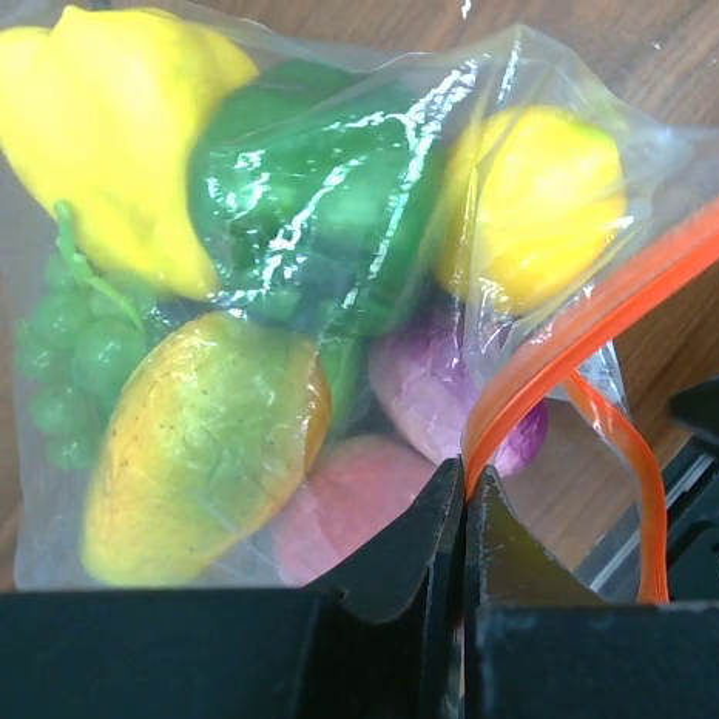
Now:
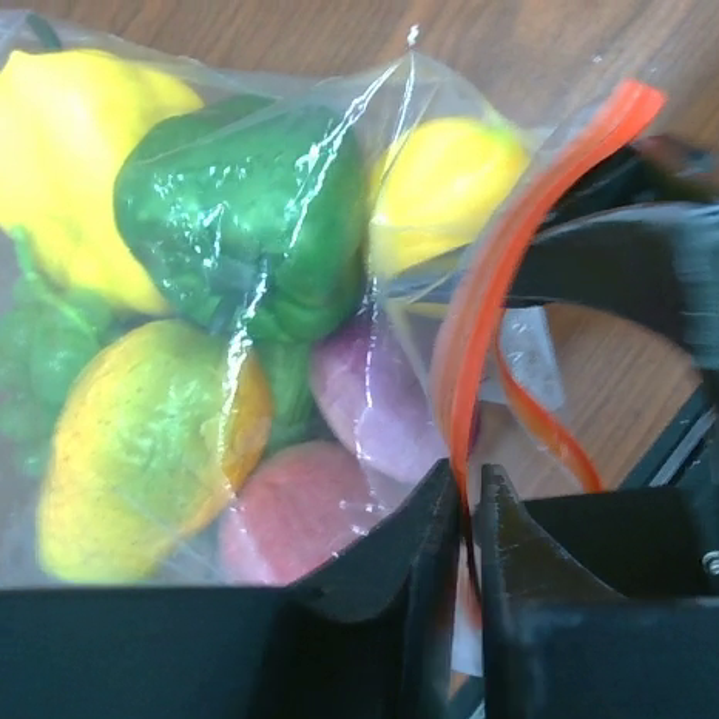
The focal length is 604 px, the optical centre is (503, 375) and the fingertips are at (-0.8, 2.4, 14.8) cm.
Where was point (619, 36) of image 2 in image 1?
[681, 23]
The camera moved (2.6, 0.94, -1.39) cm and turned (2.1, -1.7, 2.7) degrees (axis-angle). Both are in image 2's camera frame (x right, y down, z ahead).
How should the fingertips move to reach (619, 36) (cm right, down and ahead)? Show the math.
Match in image 1: (681, 23)
Lens distortion: small
With the camera's turn undone = (681, 23) rotated by (-2.1, 1.7, -2.7) degrees = (681, 41)
Parallax in x = 681 - 619 = 62 px
Pixels from centre = 681 - 503 = 178 px
Depth = (focal length * move right - pixels from centre * move ahead) / parallax = (604 * 2.6 - 178 * (-1.39)) / 62 = (1570.4 - (-247.42)) / 62 = 1817.82 / 62 = 29.3 cm
Right of the camera ≈ 5.7 cm
Down from the camera ≈ -16.6 cm
From the fingertips = (right, down, depth) - fingertips = (5.7, -16.6, 29.3) - (-0.8, 2.4, 14.8) = (6.5, -19.0, 14.5) cm
Between the fingers? no
